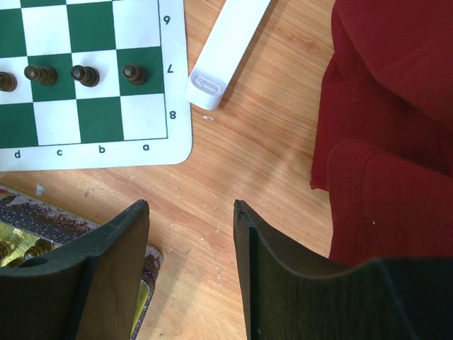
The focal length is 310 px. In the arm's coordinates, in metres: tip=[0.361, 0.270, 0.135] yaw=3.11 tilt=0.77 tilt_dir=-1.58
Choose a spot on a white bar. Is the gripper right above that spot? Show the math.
White bar: at (241, 14)
Spot straight below the gripper: (198, 178)
Gap right in the picture ≈ 0.032 m
Gap up in the picture ≈ 0.124 m
Picture right, in the arm's axes = (cos(yaw), sin(yaw)) = (cos(3.11), sin(3.11)) = (-1.000, 0.032)
Picture up, in the arm's axes = (-sin(yaw), cos(yaw)) = (-0.032, -1.000)
Move = gap right * picture right + gap up * picture up = 0.032 * (-1.000, 0.032) + 0.124 * (-0.032, -1.000) = (-0.036, -0.123) m
Target = tip + move = (0.361, 0.270) + (-0.036, -0.123) = (0.325, 0.147) m
Length of the move = sqrt((-0.036)^2 + (-0.123)^2) = 0.128 m
Lined up (within 0.02 m)? 0.128 >= 0.02, so no
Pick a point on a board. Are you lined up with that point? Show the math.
Board: at (66, 125)
Spot straight below the gripper: (198, 178)
Gap right in the picture ≈ -0.110 m
Gap up in the picture ≈ 0.044 m
Picture right, in the arm's axes = (cos(yaw), sin(yaw)) = (cos(3.11), sin(3.11)) = (-1.000, 0.032)
Picture up, in the arm's axes = (-sin(yaw), cos(yaw)) = (-0.032, -1.000)
Move = gap right * picture right + gap up * picture up = -0.110 * (-1.000, 0.032) + 0.044 * (-0.032, -1.000) = (0.109, -0.048) m
Target = tip + move = (0.361, 0.270) + (0.109, -0.048) = (0.470, 0.222) m
Length of the move = sqrt(0.109^2 + (-0.048)^2) = 0.119 m
Lined up (within 0.02 m)? 0.119 >= 0.02, so no
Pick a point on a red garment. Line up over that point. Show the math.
Red garment: at (408, 168)
Spot straight below the gripper: (198, 178)
Gap right in the picture ≈ 0.081 m
Gap up in the picture ≈ 0.024 m
Picture right, in the arm's axes = (cos(yaw), sin(yaw)) = (cos(3.11), sin(3.11)) = (-1.000, 0.032)
Picture up, in the arm's axes = (-sin(yaw), cos(yaw)) = (-0.032, -1.000)
Move = gap right * picture right + gap up * picture up = 0.081 * (-1.000, 0.032) + 0.024 * (-0.032, -1.000) = (-0.082, -0.021) m
Target = tip + move = (0.361, 0.270) + (-0.082, -0.021) = (0.279, 0.249) m
Length of the move = sqrt((-0.082)^2 + (-0.021)^2) = 0.085 m
Already lined up (within 0.02 m)? 0.085 >= 0.02, so no
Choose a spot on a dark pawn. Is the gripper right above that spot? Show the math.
Dark pawn: at (85, 74)
Spot straight below the gripper: (198, 178)
Gap right in the picture ≈ -0.084 m
Gap up in the picture ≈ 0.080 m
Picture right, in the arm's axes = (cos(yaw), sin(yaw)) = (cos(3.11), sin(3.11)) = (-1.000, 0.032)
Picture up, in the arm's axes = (-sin(yaw), cos(yaw)) = (-0.032, -1.000)
Move = gap right * picture right + gap up * picture up = -0.084 * (-1.000, 0.032) + 0.080 * (-0.032, -1.000) = (0.081, -0.083) m
Target = tip + move = (0.361, 0.270) + (0.081, -0.083) = (0.442, 0.187) m
Length of the move = sqrt(0.081^2 + (-0.083)^2) = 0.116 m
Lined up (within 0.02 m)? 0.116 >= 0.02, so no
